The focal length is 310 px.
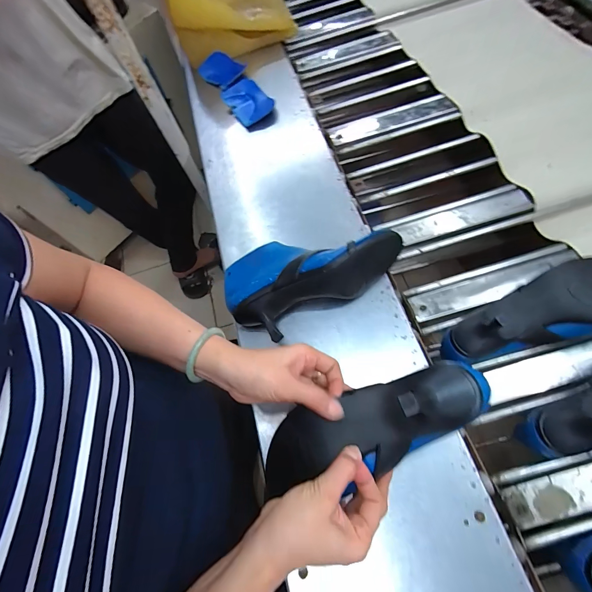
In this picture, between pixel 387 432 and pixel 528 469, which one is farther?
pixel 528 469

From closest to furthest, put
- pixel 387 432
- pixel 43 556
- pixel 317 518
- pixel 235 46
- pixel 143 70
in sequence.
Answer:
pixel 43 556, pixel 317 518, pixel 387 432, pixel 143 70, pixel 235 46

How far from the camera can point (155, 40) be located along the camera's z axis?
106.5cm

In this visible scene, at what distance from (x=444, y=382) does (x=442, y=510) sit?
7.02 inches

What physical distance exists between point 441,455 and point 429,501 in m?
0.051

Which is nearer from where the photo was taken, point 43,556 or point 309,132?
point 43,556

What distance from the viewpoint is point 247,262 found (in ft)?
1.521

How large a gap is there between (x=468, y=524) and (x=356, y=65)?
2.924 ft

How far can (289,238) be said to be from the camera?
53.3 cm

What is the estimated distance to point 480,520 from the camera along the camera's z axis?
1.120ft

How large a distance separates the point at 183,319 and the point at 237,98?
0.555m

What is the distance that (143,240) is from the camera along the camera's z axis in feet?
4.163

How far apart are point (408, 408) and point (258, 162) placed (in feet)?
1.728

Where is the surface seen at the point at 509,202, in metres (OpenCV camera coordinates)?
(0.371, -0.163, 0.543)

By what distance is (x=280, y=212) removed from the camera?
0.542m

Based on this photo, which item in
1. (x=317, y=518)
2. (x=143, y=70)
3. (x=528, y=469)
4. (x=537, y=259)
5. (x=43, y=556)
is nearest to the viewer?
(x=43, y=556)

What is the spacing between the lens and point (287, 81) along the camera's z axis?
27.49 inches

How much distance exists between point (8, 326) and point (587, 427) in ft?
1.740

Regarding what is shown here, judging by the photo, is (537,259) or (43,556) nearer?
(43,556)

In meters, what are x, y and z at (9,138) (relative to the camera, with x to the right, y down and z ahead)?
(-0.619, -0.339, 0.675)

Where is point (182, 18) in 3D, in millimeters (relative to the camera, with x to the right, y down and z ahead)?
(-246, -599, 674)

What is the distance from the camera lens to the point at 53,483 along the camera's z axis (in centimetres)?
18.8

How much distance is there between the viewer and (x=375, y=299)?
45.7 cm
